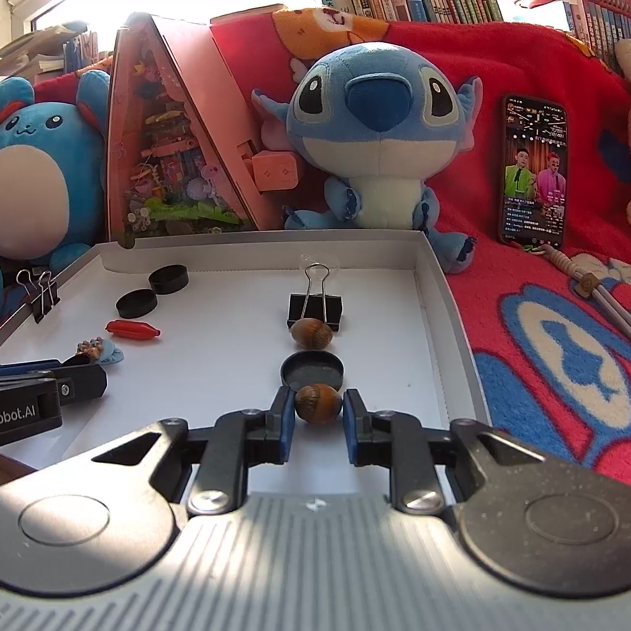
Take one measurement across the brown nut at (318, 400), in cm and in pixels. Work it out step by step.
True size ≈ 1.9 cm
Edges: (318, 384), (318, 424)
Size in the image = 424 - 384 = 40 px
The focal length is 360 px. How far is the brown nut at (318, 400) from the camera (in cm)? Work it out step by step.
Distance = focal length * true size / size in the image = 360 * 1.9 / 40 = 17.1 cm
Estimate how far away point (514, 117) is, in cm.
29.5
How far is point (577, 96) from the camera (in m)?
0.267
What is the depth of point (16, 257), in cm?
29.1
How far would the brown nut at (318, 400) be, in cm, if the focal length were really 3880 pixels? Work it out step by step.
Distance = focal length * true size / size in the image = 3880 * 1.9 / 40 = 184.3 cm
